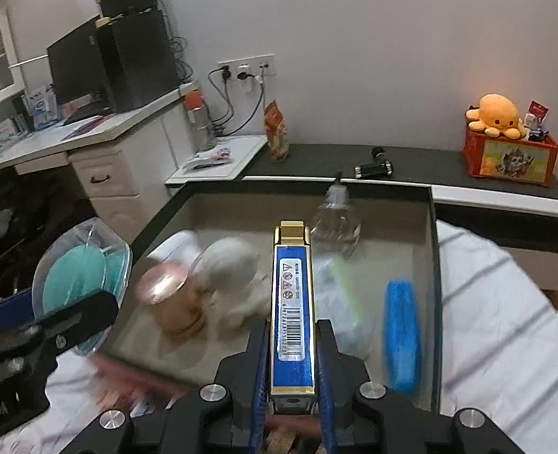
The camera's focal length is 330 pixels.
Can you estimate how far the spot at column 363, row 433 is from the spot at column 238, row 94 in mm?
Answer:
1395
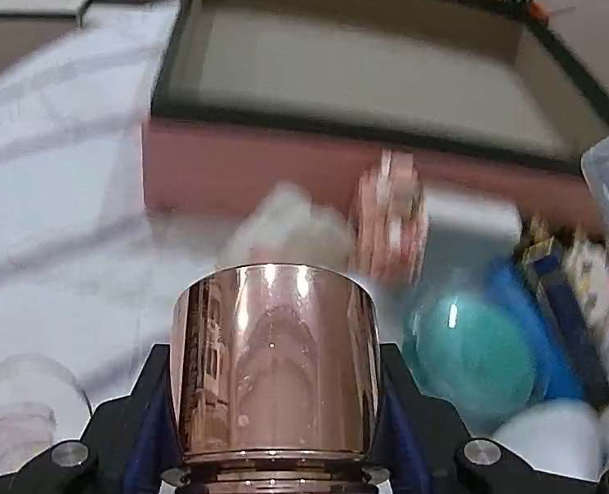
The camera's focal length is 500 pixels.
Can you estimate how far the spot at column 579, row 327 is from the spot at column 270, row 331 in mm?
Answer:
164
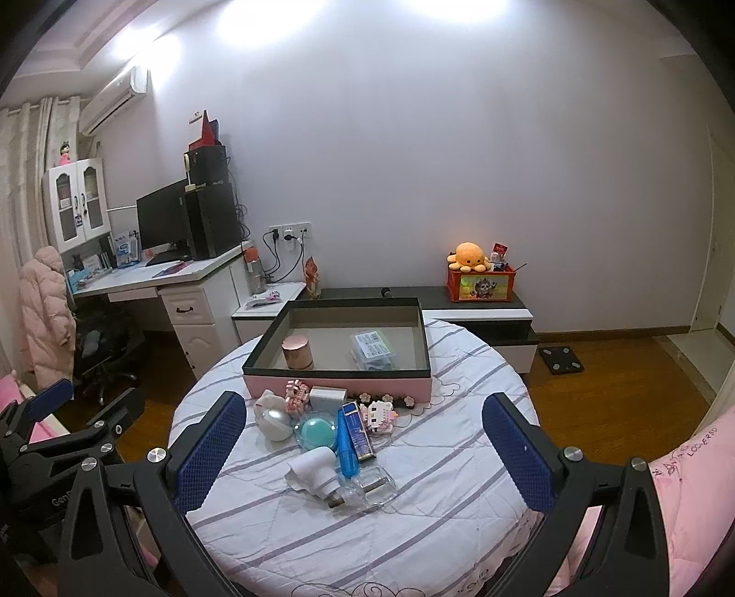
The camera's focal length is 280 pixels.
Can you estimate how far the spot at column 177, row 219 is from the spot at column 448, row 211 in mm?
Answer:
1542
